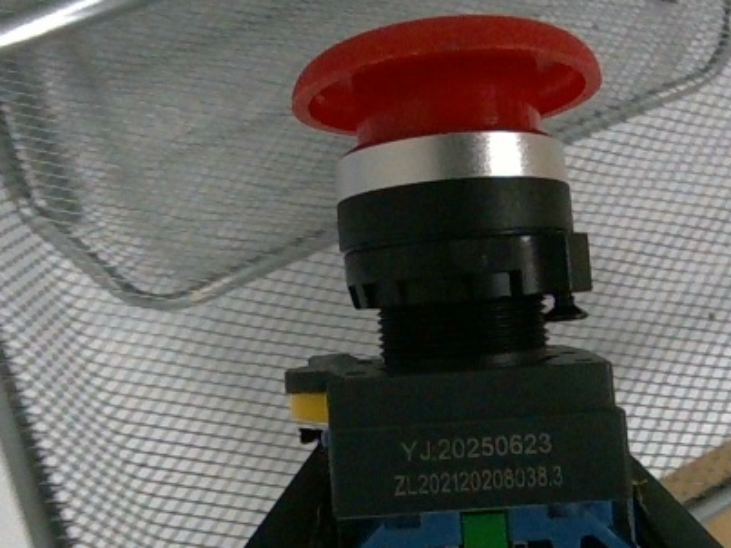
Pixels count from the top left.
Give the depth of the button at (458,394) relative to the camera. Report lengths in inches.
I'd say 3.0 inches.
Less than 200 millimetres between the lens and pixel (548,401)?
Yes
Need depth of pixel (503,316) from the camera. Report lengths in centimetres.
It's 8.2 centimetres away.
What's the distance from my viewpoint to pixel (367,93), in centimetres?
Looks like 8.4 centimetres.
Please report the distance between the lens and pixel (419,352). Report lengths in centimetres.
It's 8.3 centimetres away.
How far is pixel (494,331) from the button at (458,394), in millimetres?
I get 10 millimetres.
